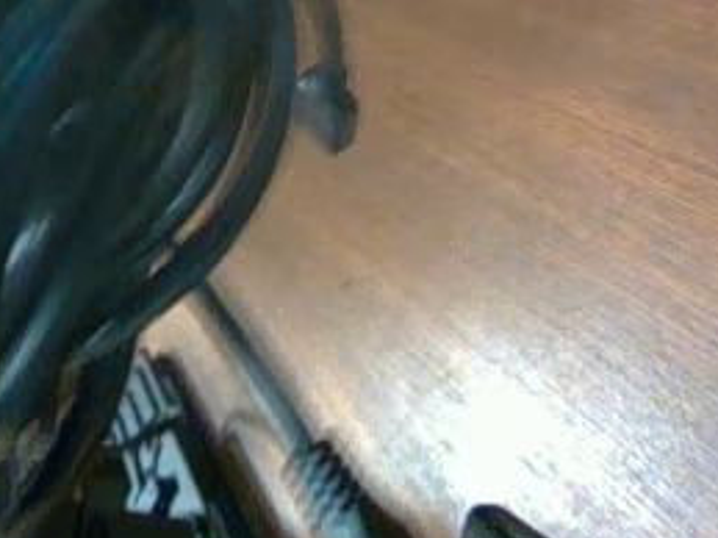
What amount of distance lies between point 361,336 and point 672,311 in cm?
16.7

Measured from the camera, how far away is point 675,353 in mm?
315

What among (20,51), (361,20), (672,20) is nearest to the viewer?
(20,51)

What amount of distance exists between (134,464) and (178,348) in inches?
3.78

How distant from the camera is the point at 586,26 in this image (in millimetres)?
385

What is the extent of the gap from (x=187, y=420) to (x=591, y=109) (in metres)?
0.303

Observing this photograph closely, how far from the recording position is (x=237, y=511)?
488 millimetres

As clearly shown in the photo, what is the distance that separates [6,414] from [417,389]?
0.298 metres

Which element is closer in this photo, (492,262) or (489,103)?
(492,262)

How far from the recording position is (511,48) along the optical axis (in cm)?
41.9

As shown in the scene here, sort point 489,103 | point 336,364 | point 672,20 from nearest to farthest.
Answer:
point 672,20, point 489,103, point 336,364

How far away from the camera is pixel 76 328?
0.123 metres

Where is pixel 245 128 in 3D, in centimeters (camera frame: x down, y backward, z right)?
(-2.0, -12.7, -1.6)

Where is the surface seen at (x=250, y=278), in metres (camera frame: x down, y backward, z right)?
(0.006, -0.562, -0.068)

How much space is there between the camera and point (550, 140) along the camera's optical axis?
15.16 inches

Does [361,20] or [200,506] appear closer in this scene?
[200,506]

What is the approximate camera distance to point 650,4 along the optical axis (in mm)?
361

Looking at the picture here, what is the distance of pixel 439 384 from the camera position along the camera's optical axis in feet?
1.308

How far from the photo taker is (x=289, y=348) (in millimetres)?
504

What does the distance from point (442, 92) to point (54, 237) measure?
0.353 m

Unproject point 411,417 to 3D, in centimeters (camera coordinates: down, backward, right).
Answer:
(6.4, -40.7, 2.0)

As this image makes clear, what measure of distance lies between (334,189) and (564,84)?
0.158 metres

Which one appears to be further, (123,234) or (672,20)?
(672,20)
